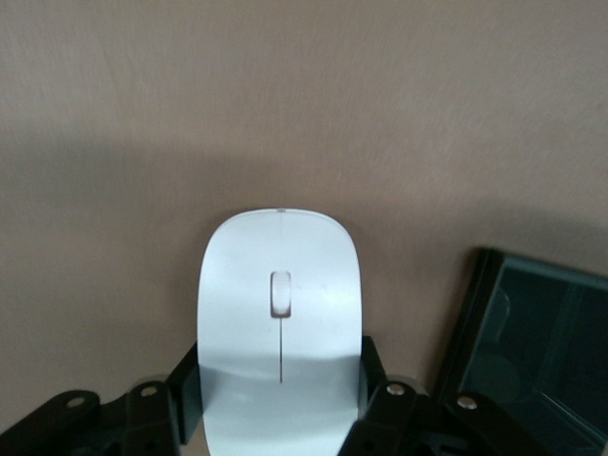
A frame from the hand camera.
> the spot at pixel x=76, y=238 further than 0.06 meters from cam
Yes
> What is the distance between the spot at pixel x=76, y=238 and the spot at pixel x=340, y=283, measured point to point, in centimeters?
10.0 centimeters
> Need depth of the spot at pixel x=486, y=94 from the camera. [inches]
5.4 inches
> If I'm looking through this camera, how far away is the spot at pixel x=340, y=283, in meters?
0.131 meters
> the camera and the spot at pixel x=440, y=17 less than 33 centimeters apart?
Yes
